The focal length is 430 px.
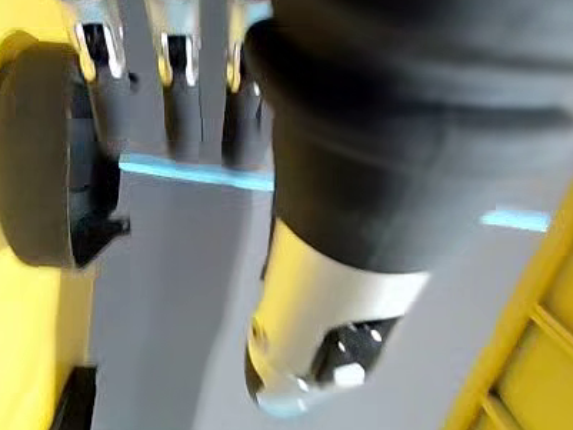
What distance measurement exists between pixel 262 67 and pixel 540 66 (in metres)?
0.04

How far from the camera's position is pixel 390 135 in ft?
0.21

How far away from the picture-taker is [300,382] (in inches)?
5.22

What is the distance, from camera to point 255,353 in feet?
0.46

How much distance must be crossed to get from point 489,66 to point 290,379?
0.348 ft

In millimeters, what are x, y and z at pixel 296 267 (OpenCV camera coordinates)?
(2, 12, 100)

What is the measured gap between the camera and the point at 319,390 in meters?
0.13

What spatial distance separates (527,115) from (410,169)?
0.02m

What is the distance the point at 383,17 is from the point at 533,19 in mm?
16

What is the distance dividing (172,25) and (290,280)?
9.2cm

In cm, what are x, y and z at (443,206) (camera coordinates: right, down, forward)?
(2.5, -0.1, 7.3)

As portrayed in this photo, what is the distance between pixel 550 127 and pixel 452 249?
2.8 cm

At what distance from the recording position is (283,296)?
0.11 m

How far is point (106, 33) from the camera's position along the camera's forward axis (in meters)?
0.14

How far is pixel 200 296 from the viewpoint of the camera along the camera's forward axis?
31.64 inches

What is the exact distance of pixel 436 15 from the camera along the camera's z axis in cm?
5.2

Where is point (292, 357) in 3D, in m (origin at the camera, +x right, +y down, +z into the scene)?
(0.001, 0.041, 0.128)

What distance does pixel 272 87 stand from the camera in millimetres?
72
